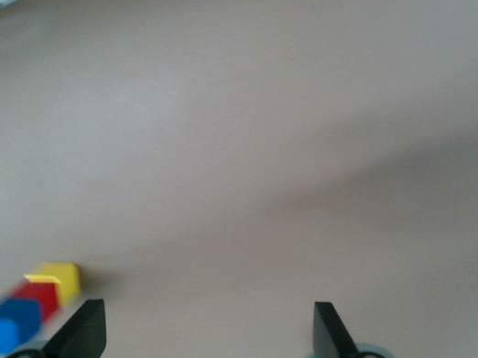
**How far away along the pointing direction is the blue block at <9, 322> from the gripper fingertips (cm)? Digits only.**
24.9

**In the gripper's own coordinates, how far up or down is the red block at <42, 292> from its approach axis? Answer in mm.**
down 132

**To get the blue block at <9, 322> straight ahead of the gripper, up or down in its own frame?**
down

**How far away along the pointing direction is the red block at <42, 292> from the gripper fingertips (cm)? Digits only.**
31.6

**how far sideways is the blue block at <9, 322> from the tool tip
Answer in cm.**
left 26.2

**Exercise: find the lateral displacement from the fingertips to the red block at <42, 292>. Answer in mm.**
left 257

